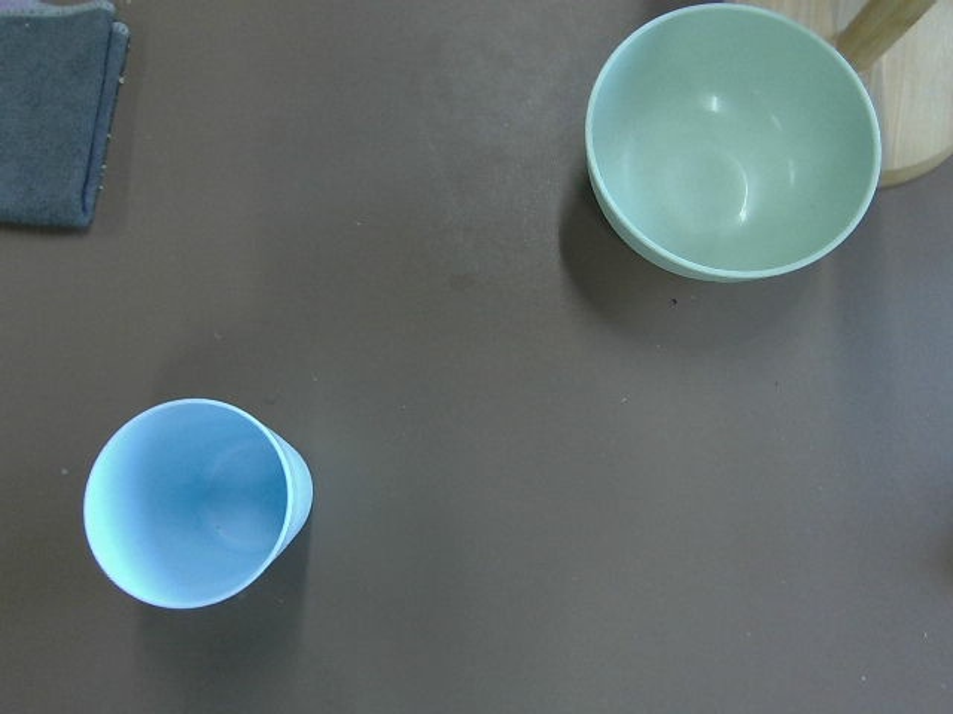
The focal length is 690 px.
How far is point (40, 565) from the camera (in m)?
0.329
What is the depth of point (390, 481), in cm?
33.8
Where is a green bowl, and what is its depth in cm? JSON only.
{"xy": [733, 134], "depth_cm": 35.9}
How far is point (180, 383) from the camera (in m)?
0.346
